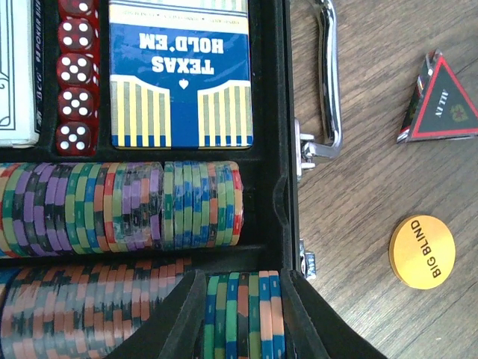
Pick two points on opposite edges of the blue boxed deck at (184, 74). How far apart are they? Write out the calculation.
True span ~ 6.5 cm
Endpoints: (110, 74), (250, 74)
Apparent span = 250 - 110 = 140 px
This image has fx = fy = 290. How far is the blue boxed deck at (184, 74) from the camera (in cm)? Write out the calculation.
Distance from the camera = focal length * true span / apparent span = 290 * 6.5 / 140 = 13.5 cm
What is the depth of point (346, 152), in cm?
18.4
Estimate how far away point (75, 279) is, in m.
0.115
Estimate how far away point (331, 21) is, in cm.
17.6
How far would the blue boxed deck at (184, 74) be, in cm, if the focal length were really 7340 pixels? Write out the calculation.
Distance from the camera = focal length * true span / apparent span = 7340 * 6.5 / 140 = 340.8 cm
